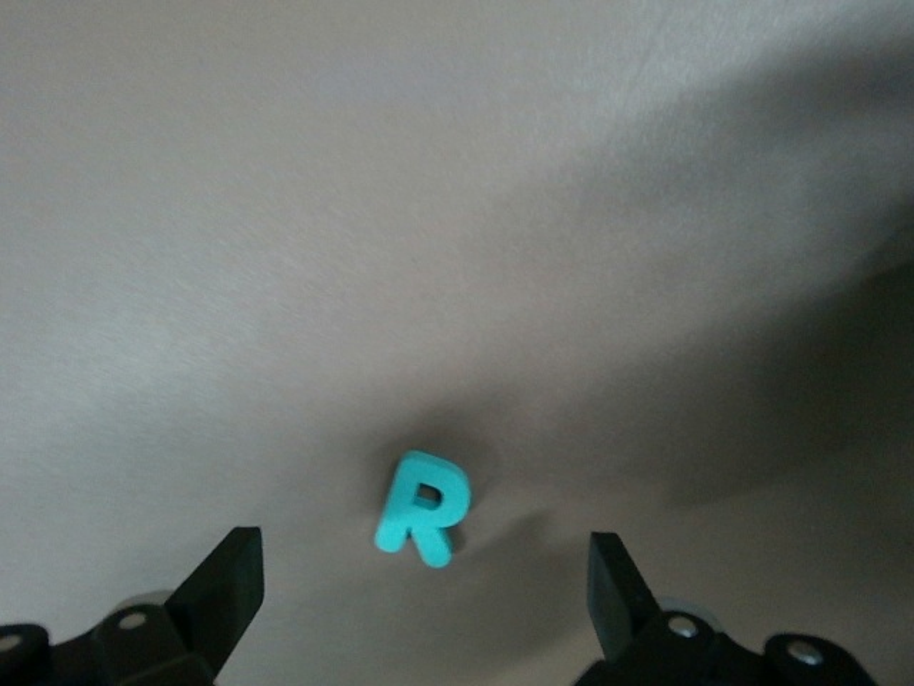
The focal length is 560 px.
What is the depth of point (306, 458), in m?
0.184
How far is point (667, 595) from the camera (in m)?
0.186
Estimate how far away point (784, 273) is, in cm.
16.8
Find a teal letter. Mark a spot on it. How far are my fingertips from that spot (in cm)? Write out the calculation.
Where the fingertips would meet: at (426, 558), depth ≈ 16.4 cm
Teal letter: at (414, 515), depth ≈ 17.9 cm
Forward = object depth − fingertip depth = 17.9 − 16.4 = 1.5 cm
Right of the fingertips ≈ -0.5 cm
Down from the fingertips ≈ -0.9 cm
Straight-line distance = √(forward² + right² + down²) = √(1.5² + (-0.5)² + (-0.9)²) = 1.8 cm
